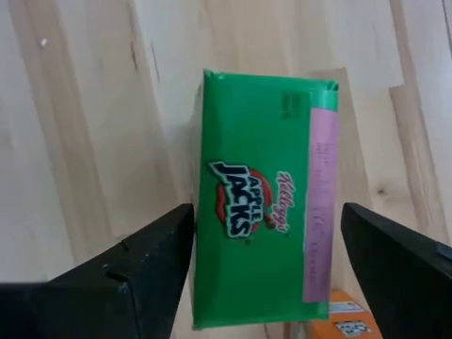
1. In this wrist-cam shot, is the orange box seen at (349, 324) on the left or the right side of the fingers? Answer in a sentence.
Measured against the claw, the orange box seen at (349, 324) lies right.
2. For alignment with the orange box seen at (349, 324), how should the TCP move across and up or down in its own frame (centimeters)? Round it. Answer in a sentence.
The sideways and vertical offset from the gripper's axis to the orange box seen at (349, 324) is 5 centimeters to the right and 9 centimeters down.
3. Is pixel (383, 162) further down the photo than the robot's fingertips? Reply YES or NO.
NO.
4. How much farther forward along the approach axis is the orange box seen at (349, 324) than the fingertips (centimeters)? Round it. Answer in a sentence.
The orange box seen at (349, 324) lies ahead of the gripper tips, along the gripper axis, by 4 centimeters.
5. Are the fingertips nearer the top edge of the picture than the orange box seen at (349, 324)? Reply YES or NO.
YES.
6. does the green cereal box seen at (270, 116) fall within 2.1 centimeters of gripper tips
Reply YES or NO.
NO
